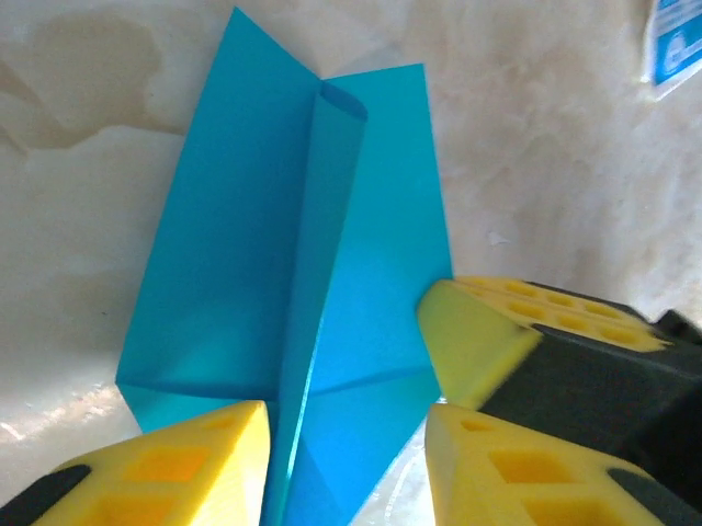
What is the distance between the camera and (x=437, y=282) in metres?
0.140

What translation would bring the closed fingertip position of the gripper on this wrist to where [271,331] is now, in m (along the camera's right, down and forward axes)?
(-0.022, -0.015, 0.032)

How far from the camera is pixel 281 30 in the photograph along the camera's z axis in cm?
11.7

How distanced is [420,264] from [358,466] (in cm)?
6.9

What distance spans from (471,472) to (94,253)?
95mm

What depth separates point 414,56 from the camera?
0.144 m

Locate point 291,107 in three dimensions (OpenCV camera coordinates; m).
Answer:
(-0.015, -0.044, 0.120)

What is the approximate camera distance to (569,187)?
0.711 feet

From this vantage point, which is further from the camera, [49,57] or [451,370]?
[451,370]

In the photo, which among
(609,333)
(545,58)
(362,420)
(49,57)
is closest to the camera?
(49,57)

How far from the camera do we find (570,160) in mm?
212

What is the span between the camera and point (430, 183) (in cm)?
13.6

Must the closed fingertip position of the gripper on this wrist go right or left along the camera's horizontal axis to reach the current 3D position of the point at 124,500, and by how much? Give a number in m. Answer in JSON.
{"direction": "left", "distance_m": 0.031}

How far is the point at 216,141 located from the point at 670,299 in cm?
37.1

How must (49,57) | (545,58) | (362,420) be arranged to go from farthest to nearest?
(545,58), (362,420), (49,57)

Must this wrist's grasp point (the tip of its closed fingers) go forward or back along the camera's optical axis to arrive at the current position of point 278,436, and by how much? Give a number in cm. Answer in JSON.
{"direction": "forward", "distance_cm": 1.9}

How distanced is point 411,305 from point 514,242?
0.283ft

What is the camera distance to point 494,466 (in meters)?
0.066

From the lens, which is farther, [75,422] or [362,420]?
[362,420]

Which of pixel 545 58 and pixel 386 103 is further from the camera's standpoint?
pixel 545 58

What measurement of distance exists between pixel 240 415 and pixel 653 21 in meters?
0.273

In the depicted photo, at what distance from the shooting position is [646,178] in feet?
0.864

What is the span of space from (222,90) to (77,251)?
2.09 inches

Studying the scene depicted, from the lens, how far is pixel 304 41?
4.76 inches

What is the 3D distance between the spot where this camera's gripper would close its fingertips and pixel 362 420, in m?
0.048

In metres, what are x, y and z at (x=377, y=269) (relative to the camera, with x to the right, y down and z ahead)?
(0.010, 0.001, 0.133)

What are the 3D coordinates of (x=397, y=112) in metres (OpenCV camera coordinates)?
(0.016, -0.046, 0.129)
